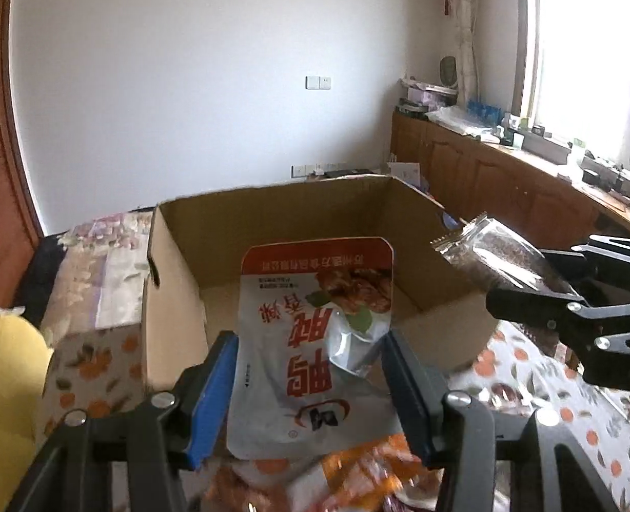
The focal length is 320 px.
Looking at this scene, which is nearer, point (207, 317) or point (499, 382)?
point (499, 382)

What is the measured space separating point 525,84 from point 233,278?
1.995 meters

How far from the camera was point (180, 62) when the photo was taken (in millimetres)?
1415

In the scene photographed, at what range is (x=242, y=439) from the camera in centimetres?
9.9

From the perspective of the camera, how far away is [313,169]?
6.941 ft

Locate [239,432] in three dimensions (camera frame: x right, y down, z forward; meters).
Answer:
(-0.028, 0.064, 0.100)

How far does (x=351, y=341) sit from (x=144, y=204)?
6.670ft

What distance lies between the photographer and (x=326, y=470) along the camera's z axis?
19.3cm

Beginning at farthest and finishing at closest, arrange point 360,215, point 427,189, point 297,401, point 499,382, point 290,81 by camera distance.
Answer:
point 427,189
point 290,81
point 360,215
point 499,382
point 297,401

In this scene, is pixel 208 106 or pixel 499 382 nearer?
pixel 499 382

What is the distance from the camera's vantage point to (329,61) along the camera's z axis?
5.659 feet

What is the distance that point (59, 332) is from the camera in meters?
0.504

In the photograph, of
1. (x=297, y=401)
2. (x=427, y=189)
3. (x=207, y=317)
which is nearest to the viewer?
(x=297, y=401)

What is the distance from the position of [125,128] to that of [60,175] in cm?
53.7

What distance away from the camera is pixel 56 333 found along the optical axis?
0.497 metres

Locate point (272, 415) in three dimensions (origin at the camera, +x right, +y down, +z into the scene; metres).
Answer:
(-0.015, 0.058, 0.103)

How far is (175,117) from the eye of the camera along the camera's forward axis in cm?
158.4

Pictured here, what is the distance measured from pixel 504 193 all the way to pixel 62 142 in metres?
2.493

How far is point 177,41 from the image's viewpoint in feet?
4.375

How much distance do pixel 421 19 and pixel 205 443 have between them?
2536 mm

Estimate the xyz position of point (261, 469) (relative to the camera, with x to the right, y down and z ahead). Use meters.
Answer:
(-0.042, 0.169, 0.206)

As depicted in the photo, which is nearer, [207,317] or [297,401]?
[297,401]

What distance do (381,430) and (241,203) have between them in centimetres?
29.7
